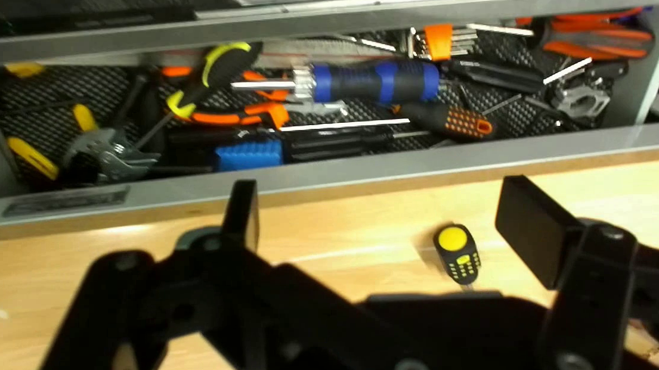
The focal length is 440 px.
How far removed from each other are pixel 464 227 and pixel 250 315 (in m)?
0.37

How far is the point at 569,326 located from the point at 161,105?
17.23 inches

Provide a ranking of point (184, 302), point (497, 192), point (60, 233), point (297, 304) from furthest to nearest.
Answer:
1. point (497, 192)
2. point (60, 233)
3. point (184, 302)
4. point (297, 304)

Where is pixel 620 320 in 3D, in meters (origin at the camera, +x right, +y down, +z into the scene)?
(0.052, 0.024, 0.080)

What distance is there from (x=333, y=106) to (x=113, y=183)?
0.25 m

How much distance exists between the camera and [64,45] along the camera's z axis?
1.107ft

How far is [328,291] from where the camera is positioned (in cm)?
8.8

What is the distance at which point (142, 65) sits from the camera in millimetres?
415

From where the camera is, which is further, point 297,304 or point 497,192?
point 497,192

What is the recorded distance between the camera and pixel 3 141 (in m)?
0.42

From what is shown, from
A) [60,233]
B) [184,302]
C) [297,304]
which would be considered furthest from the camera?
[60,233]

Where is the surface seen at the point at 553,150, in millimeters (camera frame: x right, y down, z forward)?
(236, -37, 466)

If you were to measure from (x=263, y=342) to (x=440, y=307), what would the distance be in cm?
4.0

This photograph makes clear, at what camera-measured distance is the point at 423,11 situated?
0.39 m

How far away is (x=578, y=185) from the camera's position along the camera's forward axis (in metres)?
0.45

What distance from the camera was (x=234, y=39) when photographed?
0.37m

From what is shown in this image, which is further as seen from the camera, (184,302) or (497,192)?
(497,192)

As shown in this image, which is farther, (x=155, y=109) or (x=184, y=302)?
(x=155, y=109)

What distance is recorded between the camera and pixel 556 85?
1.626ft

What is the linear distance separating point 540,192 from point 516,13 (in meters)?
0.32

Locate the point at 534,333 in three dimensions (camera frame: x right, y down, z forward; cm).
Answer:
(3.5, 2.6, 7.7)

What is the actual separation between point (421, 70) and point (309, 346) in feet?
1.38

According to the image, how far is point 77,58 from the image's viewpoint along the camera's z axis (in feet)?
1.17
